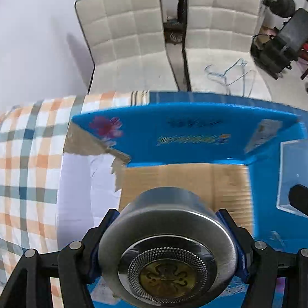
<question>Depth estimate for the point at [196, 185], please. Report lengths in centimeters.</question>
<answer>Roughly 27.2 centimeters from the viewpoint.</answer>
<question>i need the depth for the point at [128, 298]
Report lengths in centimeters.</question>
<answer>Maybe 6.5 centimeters.</answer>
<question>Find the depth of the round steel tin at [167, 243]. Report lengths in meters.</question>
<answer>I'd say 0.065 meters.</answer>
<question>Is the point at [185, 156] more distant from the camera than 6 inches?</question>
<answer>yes</answer>
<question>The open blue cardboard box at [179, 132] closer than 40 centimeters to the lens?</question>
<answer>yes</answer>
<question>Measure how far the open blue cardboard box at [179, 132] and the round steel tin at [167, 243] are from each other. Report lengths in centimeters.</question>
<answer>Around 18.2 centimeters.</answer>
